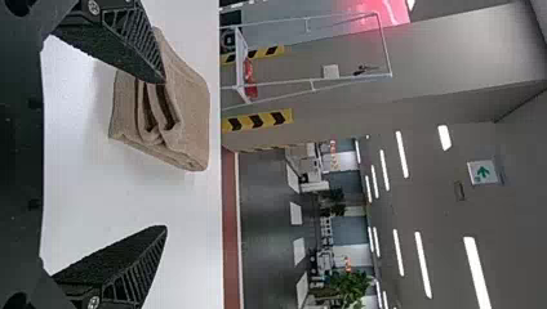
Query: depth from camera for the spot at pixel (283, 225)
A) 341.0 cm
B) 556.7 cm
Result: B
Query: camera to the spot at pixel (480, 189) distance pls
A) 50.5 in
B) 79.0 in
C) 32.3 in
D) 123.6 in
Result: D
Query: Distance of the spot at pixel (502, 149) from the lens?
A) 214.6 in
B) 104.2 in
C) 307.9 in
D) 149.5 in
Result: B
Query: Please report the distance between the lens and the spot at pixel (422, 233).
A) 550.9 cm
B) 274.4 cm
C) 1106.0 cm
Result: A
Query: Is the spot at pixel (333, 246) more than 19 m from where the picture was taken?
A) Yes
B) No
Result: B
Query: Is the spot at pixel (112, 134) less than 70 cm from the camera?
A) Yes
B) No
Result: A
